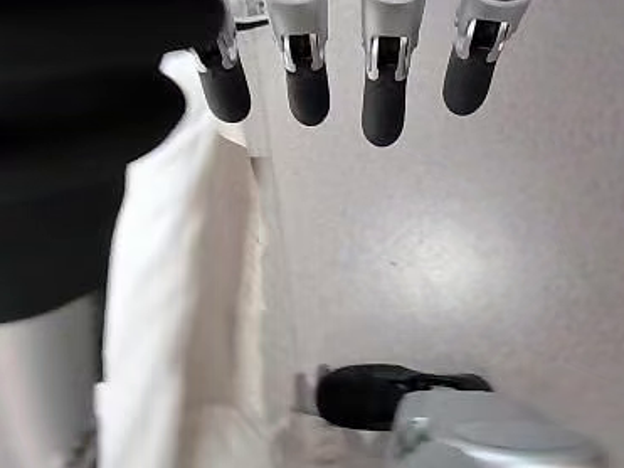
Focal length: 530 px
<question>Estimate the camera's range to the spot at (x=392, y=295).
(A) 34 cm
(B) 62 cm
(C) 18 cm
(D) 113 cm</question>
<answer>B</answer>
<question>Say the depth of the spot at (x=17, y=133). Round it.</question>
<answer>7 cm</answer>
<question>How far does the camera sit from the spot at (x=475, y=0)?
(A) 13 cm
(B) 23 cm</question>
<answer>A</answer>
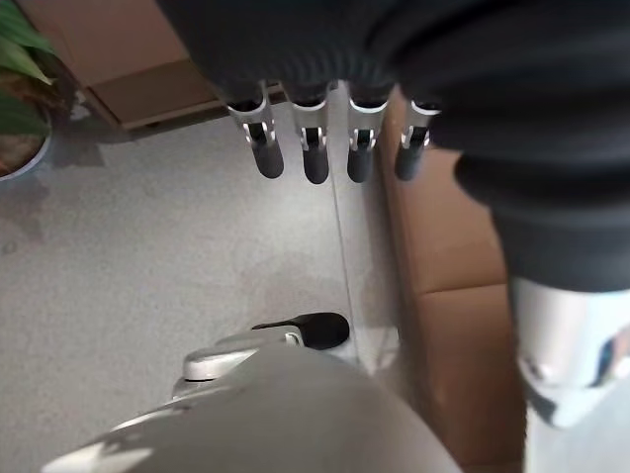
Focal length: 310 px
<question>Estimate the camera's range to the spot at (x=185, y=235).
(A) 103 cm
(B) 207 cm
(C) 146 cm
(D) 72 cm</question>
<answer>D</answer>
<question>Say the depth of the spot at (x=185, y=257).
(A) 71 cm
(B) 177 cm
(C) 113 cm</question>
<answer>A</answer>
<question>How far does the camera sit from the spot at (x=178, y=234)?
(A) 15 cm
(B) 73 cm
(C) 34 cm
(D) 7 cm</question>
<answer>B</answer>
